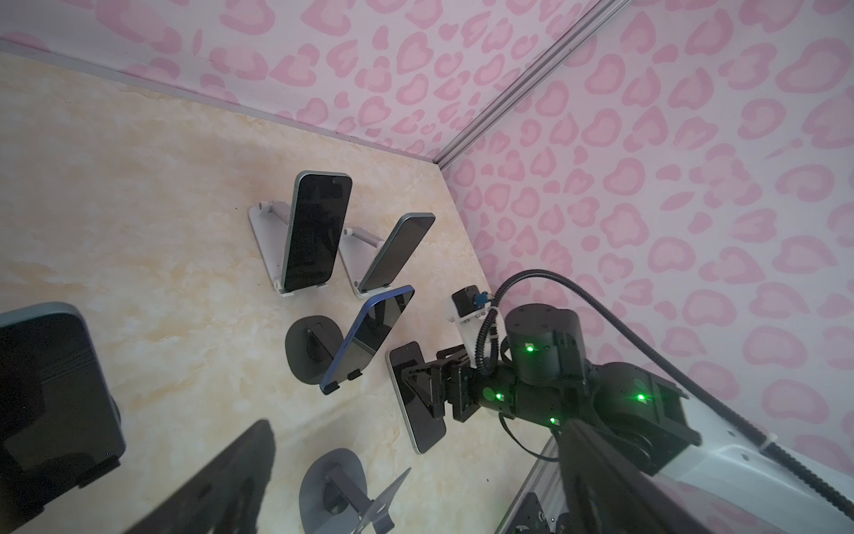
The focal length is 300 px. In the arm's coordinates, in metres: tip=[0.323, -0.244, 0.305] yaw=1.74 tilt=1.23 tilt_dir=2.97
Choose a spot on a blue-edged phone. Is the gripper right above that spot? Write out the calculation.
Blue-edged phone: at (369, 337)
Going straight down, the gripper lands at: (200, 475)
Offset right in the image ~ 0.095 m
Offset up in the image ~ 0.116 m
Image right, in the arm's axes = (cos(yaw), sin(yaw)) = (cos(1.74), sin(1.74)) = (-0.168, 0.986)
Image up, in the arm's axes = (-sin(yaw), cos(yaw)) = (-0.986, -0.168)
Move = offset right * image right + offset up * image up = 0.095 * (-0.168, 0.986) + 0.116 * (-0.986, -0.168) = (-0.130, 0.074) m
Goal = tip + move = (0.323, -0.244) + (-0.130, 0.074) = (0.193, -0.170) m
Distance to move = sqrt((-0.130)**2 + 0.074**2) = 0.150 m
Lined up (within 0.02 m)? 0.150 >= 0.02, so no
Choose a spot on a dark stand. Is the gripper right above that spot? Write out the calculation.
Dark stand: at (300, 346)
Going straight down, the gripper lands at: (200, 475)
Offset right in the image ~ 0.063 m
Offset up in the image ~ 0.130 m
Image right, in the arm's axes = (cos(yaw), sin(yaw)) = (cos(1.74), sin(1.74)) = (-0.168, 0.986)
Image up, in the arm's axes = (-sin(yaw), cos(yaw)) = (-0.986, -0.168)
Move = offset right * image right + offset up * image up = 0.063 * (-0.168, 0.986) + 0.130 * (-0.986, -0.168) = (-0.139, 0.040) m
Goal = tip + move = (0.323, -0.244) + (-0.139, 0.040) = (0.184, -0.204) m
Distance to move = sqrt((-0.139)**2 + 0.040**2) = 0.145 m
Lined up (within 0.02 m)? 0.145 >= 0.02, so no
